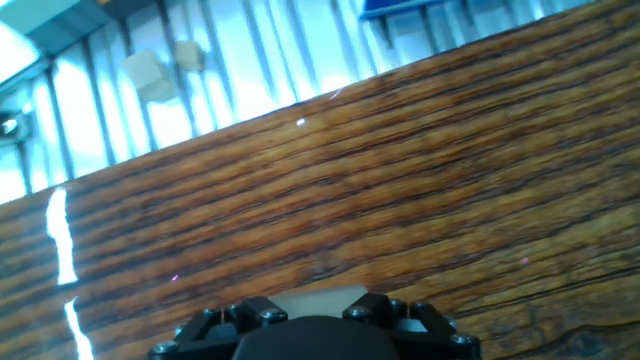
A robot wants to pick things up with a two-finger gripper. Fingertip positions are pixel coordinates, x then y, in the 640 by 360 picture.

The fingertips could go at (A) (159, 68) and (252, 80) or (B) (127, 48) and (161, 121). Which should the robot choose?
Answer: B

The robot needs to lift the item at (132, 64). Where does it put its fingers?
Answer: [[127, 93], [180, 68]]

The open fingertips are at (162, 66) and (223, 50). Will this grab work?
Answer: No

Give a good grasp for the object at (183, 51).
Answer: [[189, 79], [193, 38]]

